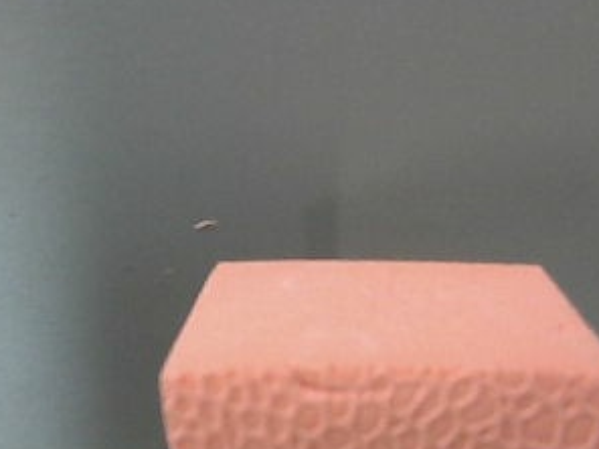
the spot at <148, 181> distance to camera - 20.6 cm.
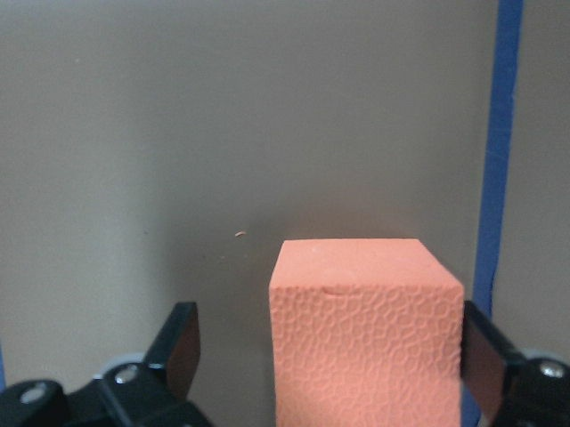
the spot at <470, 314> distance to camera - 13.1 cm.
